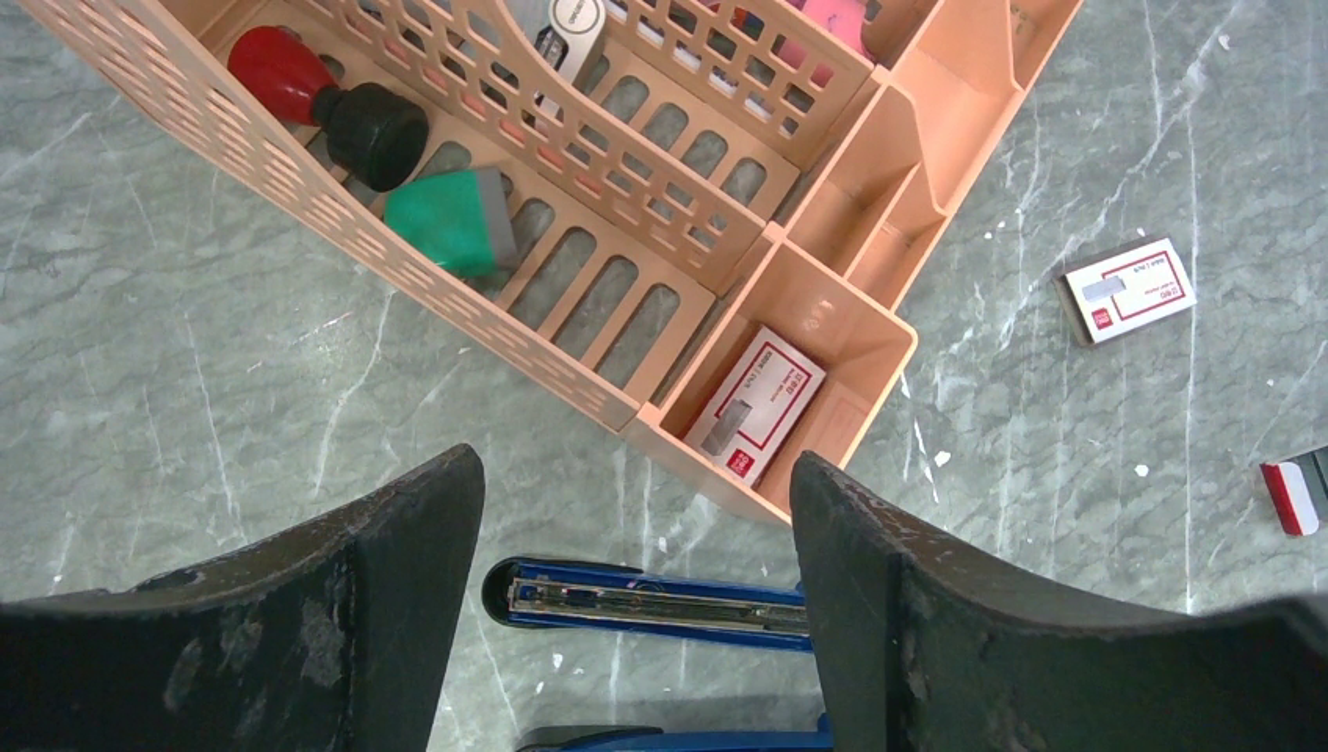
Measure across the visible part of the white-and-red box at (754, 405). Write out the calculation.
Actual size ≈ 3.7 cm
Opposite edges: (723, 384), (790, 430)
Size in the image = √((790 − 723)² + (430 − 384)²) = 81 px
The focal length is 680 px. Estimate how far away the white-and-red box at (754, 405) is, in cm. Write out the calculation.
Depth = focal length × actual size ÷ size in the image = 680 × 3.7 ÷ 81 = 31.1 cm
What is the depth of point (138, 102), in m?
0.286
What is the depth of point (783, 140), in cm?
32.8
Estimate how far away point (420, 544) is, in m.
0.109
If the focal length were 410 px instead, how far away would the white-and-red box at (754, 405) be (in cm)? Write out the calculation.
Depth = focal length × actual size ÷ size in the image = 410 × 3.7 ÷ 81 = 18.7 cm
